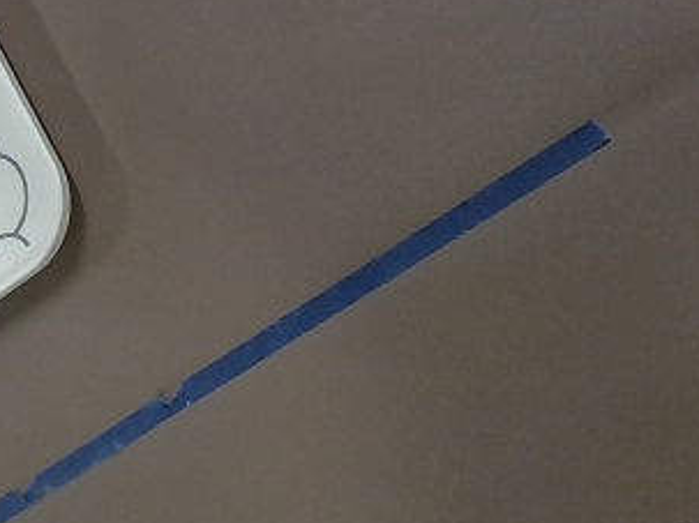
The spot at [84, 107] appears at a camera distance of forty-three centimetres.
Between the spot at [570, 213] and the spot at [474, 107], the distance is five centimetres.
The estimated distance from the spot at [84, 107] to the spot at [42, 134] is two centimetres.
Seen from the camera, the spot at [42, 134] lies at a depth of forty-three centimetres.
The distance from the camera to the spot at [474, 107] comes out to thirty-eight centimetres.
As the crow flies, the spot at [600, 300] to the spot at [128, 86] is twenty centimetres.
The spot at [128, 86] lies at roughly forty-two centimetres from the camera.
